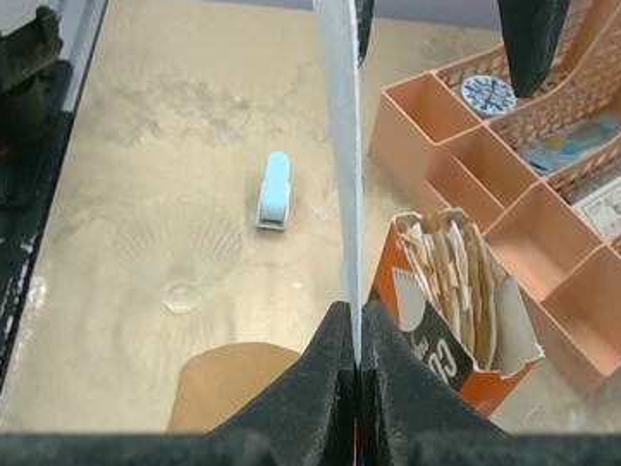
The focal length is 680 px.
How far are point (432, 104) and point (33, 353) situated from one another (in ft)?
1.419

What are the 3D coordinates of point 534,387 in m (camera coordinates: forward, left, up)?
(0.571, -0.194, -0.134)

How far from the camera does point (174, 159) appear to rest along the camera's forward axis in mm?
688

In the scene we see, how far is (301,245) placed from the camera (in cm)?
63.8

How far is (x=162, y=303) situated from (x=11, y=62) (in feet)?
0.765

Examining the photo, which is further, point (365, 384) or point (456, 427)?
point (365, 384)

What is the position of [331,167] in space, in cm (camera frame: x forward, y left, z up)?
(70.0, -2.2, 6.7)

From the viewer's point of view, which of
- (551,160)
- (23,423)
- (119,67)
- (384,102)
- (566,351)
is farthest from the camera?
(119,67)

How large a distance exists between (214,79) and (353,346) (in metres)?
0.685

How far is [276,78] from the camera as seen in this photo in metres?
0.775

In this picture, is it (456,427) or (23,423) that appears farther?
(23,423)

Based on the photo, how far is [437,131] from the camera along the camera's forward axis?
2.269 feet

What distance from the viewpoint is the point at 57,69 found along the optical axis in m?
0.739

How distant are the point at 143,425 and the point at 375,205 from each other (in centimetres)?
30.2

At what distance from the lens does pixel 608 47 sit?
2.202ft

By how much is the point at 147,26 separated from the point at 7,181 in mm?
273

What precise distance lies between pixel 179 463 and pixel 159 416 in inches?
20.54

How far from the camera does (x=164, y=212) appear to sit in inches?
25.47

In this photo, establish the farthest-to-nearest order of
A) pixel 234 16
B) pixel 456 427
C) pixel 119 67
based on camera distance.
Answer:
pixel 234 16 → pixel 119 67 → pixel 456 427

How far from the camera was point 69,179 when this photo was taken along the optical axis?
65.9cm

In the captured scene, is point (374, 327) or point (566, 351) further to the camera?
point (566, 351)

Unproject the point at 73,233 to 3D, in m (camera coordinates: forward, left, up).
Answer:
(0.622, 0.212, 0.000)

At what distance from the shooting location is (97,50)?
77.3cm
